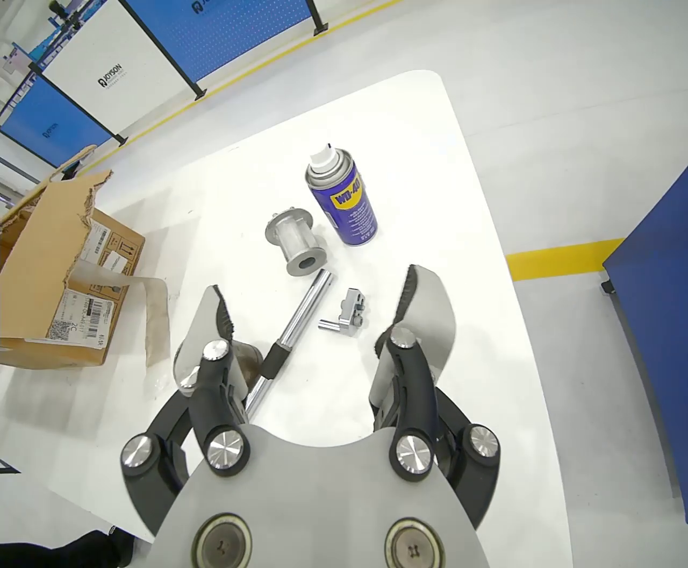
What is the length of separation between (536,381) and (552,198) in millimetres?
1075

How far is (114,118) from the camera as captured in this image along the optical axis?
2926mm

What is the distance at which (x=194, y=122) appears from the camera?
2.432 meters

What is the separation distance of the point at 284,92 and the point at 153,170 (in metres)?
1.387

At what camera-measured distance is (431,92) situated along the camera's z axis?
344 millimetres

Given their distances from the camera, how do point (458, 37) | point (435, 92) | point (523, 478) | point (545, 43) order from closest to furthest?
point (523, 478) < point (435, 92) < point (545, 43) < point (458, 37)

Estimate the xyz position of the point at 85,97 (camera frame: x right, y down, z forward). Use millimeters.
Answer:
(-2770, -2019, 2682)

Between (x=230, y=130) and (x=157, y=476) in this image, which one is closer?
(x=157, y=476)

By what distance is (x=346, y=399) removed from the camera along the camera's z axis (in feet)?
0.734

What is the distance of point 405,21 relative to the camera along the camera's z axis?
176.0 cm

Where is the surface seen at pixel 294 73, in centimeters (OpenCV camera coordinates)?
(-30.1, -165.7, 205.0)

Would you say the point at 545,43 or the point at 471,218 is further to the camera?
the point at 545,43

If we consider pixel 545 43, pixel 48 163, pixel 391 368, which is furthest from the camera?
pixel 48 163

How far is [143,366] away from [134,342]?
5.2 cm

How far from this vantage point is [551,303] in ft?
2.611

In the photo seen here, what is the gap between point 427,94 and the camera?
345 mm

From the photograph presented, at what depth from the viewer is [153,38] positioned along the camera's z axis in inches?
87.86

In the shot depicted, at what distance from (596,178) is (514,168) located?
0.964ft

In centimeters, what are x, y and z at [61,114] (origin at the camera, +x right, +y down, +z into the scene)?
(-322.5, -193.4, 281.4)

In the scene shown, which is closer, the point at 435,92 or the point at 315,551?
the point at 315,551

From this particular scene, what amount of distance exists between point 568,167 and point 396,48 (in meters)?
1.401

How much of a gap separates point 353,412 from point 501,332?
13.7 centimetres

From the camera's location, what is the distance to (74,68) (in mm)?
2397
